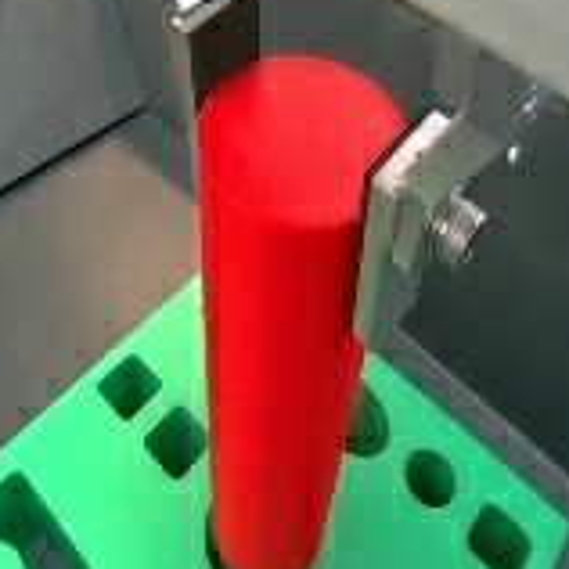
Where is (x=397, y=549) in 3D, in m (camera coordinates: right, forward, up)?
(0.054, 0.261, -0.094)

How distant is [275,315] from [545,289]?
9.79 inches

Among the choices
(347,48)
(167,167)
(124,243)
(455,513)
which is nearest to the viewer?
(455,513)

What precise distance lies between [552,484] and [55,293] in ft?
1.136

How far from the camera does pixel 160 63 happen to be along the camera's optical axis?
1.635 ft

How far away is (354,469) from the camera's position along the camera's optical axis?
0.283 meters

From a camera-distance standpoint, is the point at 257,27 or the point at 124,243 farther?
the point at 124,243

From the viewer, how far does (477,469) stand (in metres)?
0.289

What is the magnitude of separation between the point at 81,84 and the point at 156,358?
0.872 feet

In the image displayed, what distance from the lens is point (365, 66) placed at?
0.382 meters

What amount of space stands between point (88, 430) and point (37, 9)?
0.321 meters

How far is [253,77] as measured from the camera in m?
0.150

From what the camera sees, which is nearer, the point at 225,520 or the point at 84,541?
the point at 225,520

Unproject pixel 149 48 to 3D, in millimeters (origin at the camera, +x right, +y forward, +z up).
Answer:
(-119, 504, 155)

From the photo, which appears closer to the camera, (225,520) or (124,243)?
(225,520)

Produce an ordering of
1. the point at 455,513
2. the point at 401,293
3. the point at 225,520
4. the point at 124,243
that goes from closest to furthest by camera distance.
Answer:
1. the point at 401,293
2. the point at 225,520
3. the point at 455,513
4. the point at 124,243

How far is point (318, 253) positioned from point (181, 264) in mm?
309

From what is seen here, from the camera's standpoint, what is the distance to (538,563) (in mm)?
263

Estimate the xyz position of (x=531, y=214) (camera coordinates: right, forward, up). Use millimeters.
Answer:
(141, 329, 30)

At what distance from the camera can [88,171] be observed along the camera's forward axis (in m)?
0.477

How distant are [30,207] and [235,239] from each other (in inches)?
14.59

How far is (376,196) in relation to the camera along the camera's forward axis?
0.393ft

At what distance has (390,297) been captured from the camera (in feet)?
0.432
